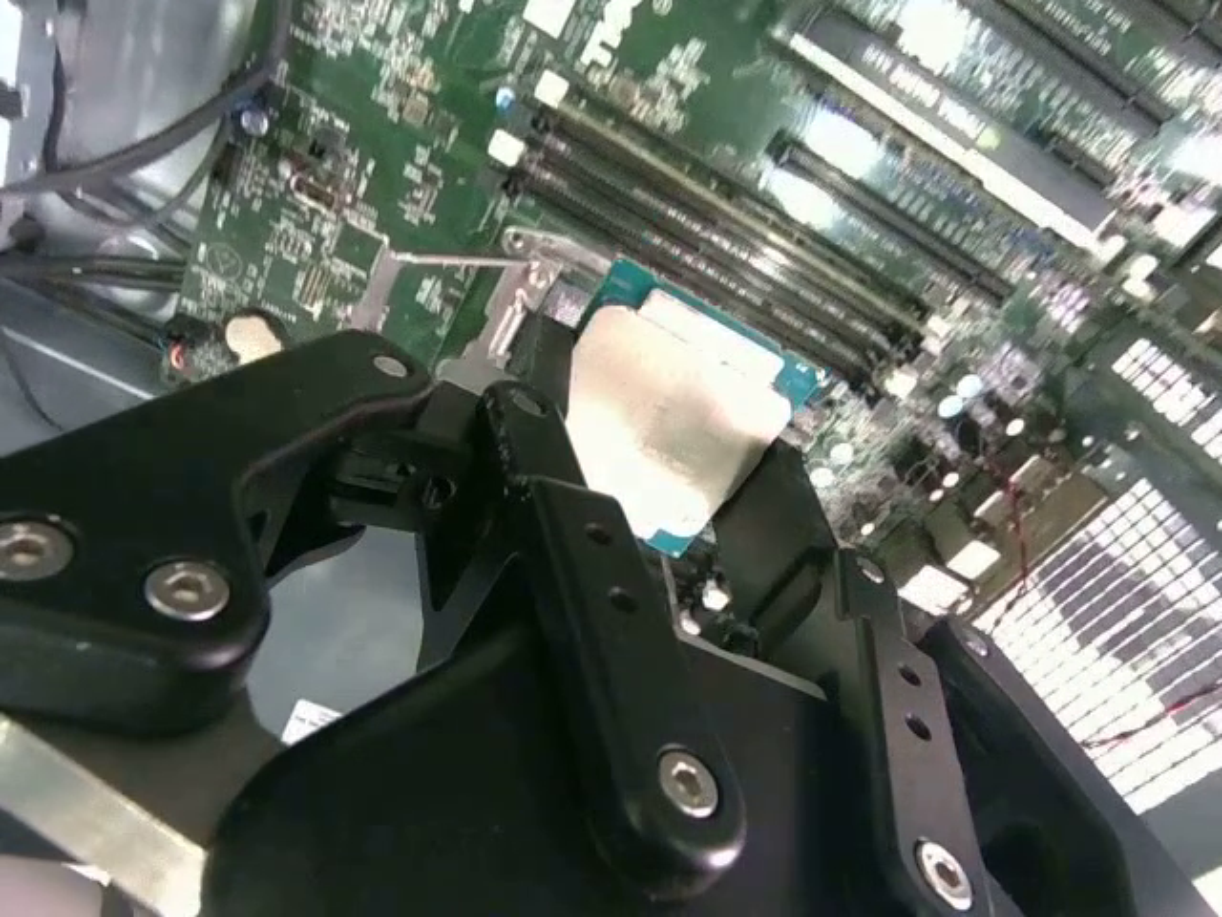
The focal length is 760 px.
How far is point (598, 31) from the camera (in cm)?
21.8
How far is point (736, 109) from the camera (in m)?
0.228
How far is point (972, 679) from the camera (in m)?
0.105
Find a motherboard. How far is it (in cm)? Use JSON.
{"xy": [919, 199], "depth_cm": 23.9}
